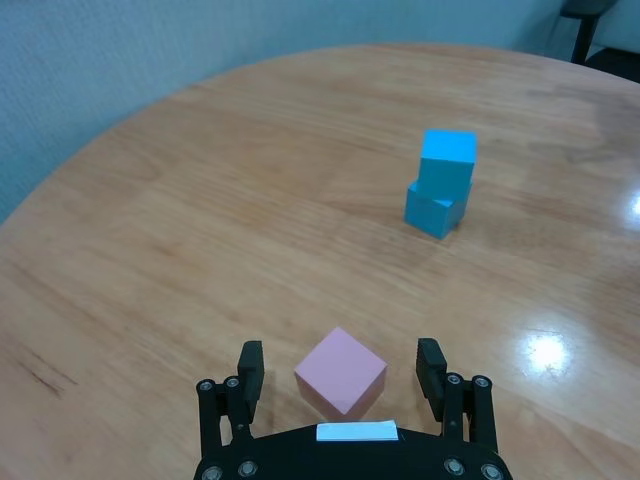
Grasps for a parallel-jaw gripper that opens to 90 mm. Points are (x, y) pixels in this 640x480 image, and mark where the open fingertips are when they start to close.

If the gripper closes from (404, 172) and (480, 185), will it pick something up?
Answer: Yes

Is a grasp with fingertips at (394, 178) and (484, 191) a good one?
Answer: Yes

